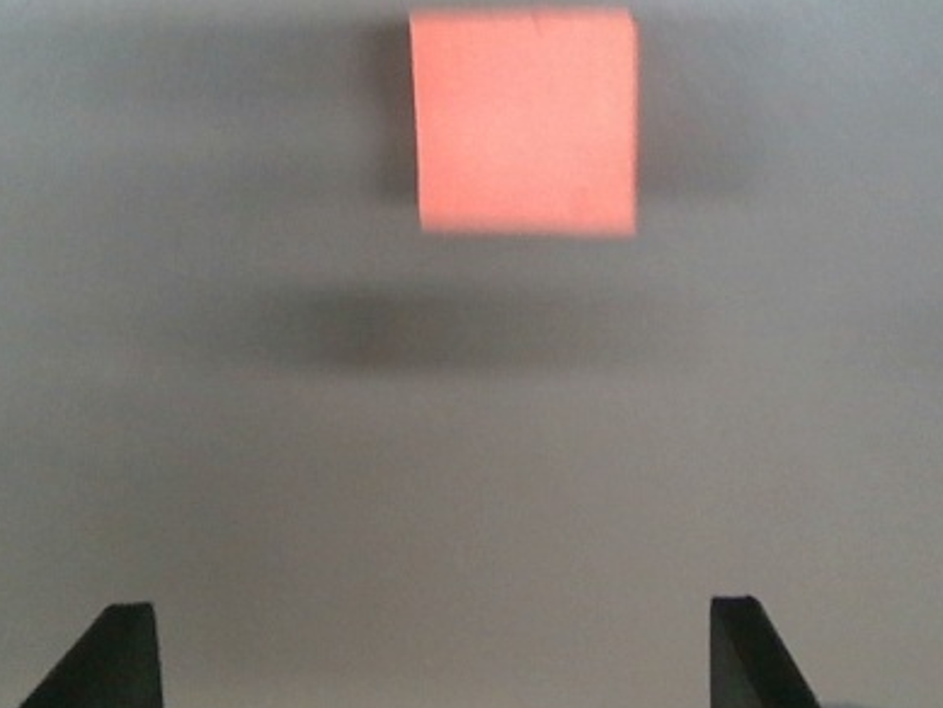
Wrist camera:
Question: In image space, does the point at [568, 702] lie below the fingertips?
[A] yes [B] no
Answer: [A] yes

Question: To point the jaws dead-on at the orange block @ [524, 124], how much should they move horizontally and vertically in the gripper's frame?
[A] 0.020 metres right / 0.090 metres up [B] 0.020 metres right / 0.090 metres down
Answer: [A] 0.020 metres right / 0.090 metres up

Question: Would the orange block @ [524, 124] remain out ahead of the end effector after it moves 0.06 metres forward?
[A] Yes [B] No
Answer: [A] Yes

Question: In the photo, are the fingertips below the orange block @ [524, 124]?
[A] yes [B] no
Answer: [A] yes

